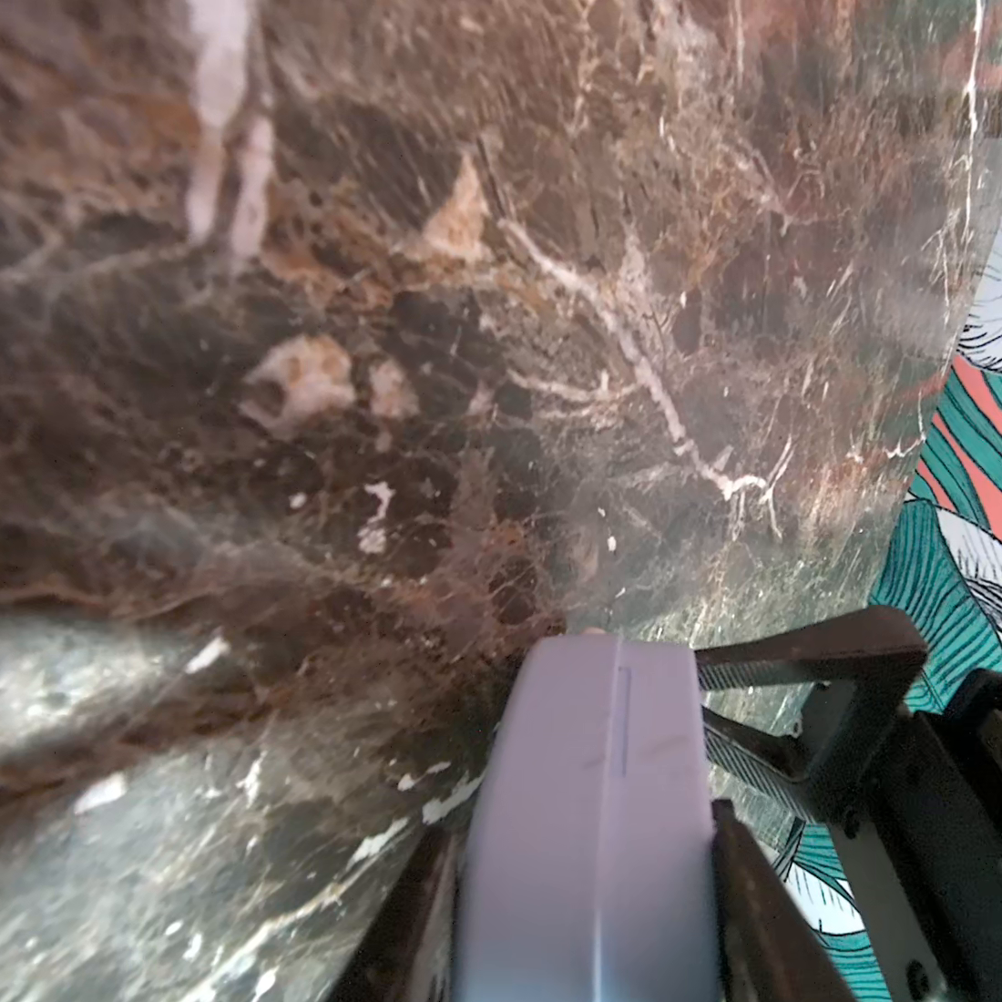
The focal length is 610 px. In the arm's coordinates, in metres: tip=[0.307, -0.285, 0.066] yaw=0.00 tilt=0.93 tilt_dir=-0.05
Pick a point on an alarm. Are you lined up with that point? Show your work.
Alarm: pixel (576, 829)
Spot straight below the gripper: (584, 856)
Gap right in the image ≈ 0.000 m
Gap up in the image ≈ 0.005 m
Image right, in the arm's axes = (cos(yaw), sin(yaw)) = (cos(0.00), sin(0.00)) = (1.000, 0.000)
Image up, in the arm's axes = (-sin(yaw), cos(yaw)) = (0.000, 1.000)
Move = gap right × image right + gap up × image up = 0.000 × (1.000, 0.000) + 0.005 × (0.000, 1.000) = (0.000, 0.005) m
Goal = tip + move = (0.307, -0.285) + (0.000, 0.005) = (0.307, -0.280) m
Distance to move = √(0.000² + 0.005²) = 0.005 m
Lined up (within 0.02 m)? 0.005 < 0.02, so yes
